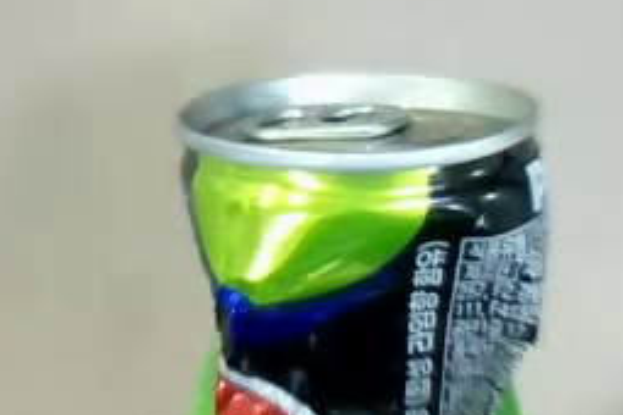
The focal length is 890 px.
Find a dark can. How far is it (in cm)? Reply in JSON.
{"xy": [367, 206], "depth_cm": 10.7}
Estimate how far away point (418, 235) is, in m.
0.107
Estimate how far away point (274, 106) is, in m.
0.124
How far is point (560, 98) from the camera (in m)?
0.278
